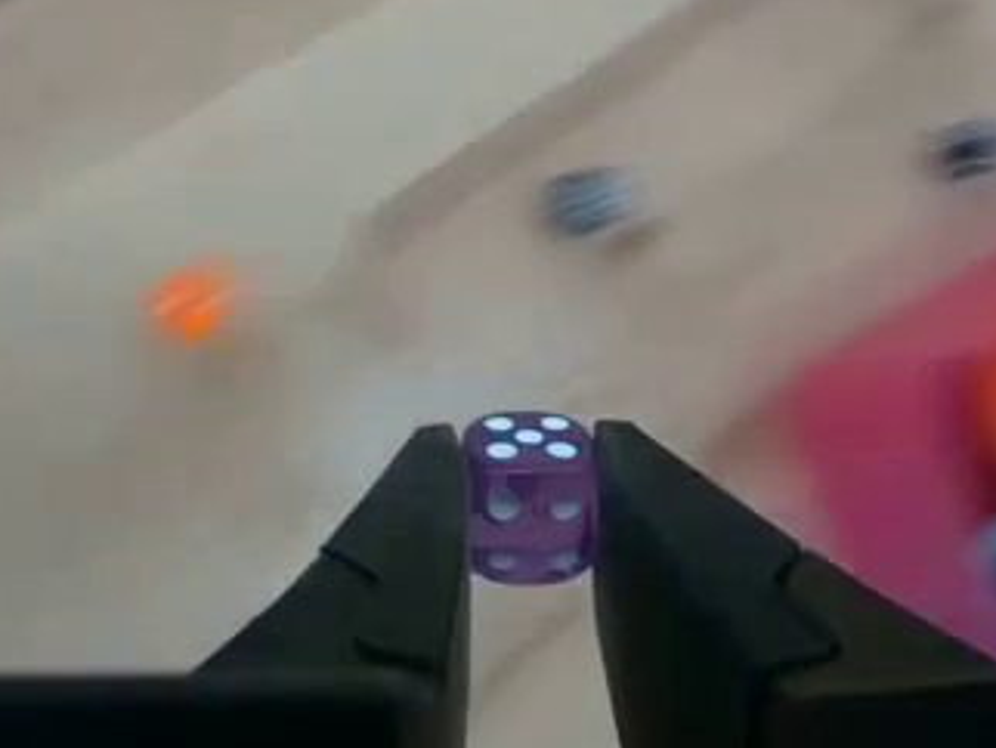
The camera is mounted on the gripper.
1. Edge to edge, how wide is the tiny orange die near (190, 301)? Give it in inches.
Around 0.9in, I'd say.
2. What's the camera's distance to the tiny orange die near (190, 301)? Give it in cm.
It's 24.4cm away.
